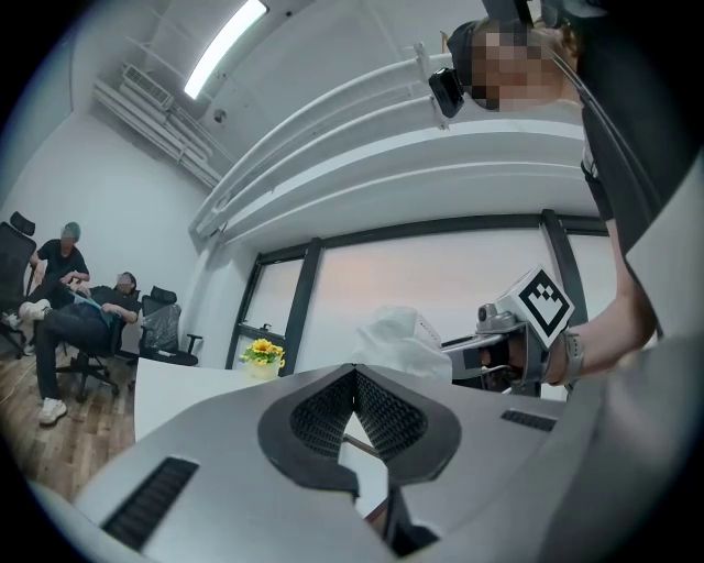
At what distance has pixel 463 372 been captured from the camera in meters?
0.125

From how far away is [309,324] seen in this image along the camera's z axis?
1.219 m

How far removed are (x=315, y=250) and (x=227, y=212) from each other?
113.4 cm

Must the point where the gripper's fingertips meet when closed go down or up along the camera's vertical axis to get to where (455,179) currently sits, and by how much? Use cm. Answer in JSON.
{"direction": "up", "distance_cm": 58.5}

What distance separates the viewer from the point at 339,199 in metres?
1.055

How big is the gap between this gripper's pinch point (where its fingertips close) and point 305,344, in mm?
1198

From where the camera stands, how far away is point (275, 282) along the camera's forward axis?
1597 mm

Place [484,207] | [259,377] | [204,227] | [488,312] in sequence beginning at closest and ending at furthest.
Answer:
[488,312], [259,377], [484,207], [204,227]

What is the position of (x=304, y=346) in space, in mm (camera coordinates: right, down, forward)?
(-370, 483, 1171)

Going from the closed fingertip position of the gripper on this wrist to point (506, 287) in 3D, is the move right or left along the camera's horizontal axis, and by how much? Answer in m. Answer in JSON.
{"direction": "right", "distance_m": 0.789}

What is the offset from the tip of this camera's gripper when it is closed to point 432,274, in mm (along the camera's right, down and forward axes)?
(455, -101, 809)

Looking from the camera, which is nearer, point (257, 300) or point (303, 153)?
point (303, 153)

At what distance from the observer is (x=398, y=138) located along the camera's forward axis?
80.3cm

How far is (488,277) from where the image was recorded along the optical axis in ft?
2.473

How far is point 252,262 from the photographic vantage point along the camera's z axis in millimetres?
1785

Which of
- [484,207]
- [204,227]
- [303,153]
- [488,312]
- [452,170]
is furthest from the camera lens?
[204,227]

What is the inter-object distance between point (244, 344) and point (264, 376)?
118.0 centimetres

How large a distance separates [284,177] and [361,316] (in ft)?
3.693

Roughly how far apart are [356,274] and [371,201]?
1.636ft

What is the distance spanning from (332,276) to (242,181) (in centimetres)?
241.9

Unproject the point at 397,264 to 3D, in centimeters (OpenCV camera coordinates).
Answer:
(28.5, -11.8, 105.3)

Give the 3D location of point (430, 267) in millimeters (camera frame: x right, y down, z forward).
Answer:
(460, -89, 941)

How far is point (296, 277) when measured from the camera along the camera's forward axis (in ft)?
4.792

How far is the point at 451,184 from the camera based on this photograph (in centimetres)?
73.0

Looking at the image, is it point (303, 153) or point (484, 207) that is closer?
point (484, 207)

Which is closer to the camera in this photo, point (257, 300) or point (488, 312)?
point (488, 312)

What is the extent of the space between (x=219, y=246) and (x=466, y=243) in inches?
116.37
